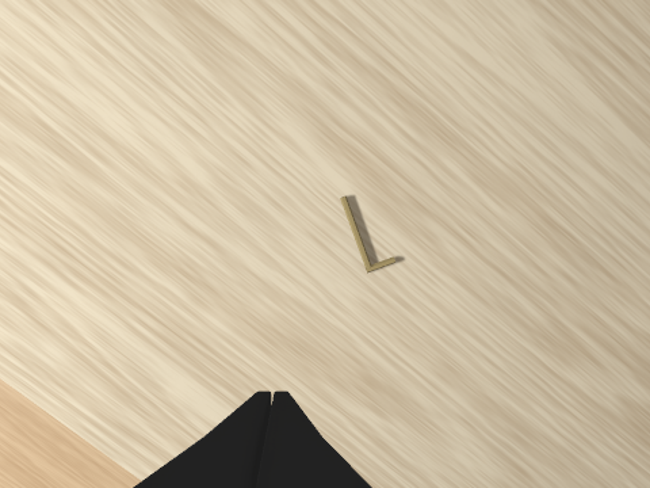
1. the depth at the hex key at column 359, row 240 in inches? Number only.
10.1
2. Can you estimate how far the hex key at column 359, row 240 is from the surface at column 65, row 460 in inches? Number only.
8.8
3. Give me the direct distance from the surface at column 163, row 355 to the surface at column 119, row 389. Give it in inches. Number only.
1.3
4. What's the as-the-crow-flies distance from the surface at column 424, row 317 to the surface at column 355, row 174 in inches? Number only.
3.6
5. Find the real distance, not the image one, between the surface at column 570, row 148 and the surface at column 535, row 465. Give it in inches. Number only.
7.5
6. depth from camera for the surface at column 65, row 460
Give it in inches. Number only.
10.9
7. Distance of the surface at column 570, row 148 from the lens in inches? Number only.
10.1
